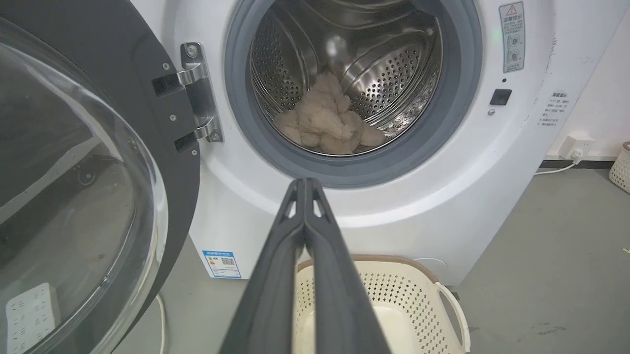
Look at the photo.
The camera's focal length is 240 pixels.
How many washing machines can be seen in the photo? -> There is one washing machine.
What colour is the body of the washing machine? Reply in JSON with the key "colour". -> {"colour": "white"}
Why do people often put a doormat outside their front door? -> It lets people wipe dirt and water off their shoes before going inside.
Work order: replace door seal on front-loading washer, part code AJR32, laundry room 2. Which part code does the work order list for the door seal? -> AJR32
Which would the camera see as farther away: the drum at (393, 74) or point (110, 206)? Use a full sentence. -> Of the drum at (393, 74) and point (110, 206), the one sitting further away is the drum at (393, 74).
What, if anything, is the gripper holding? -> The gripper isn't holding anything.
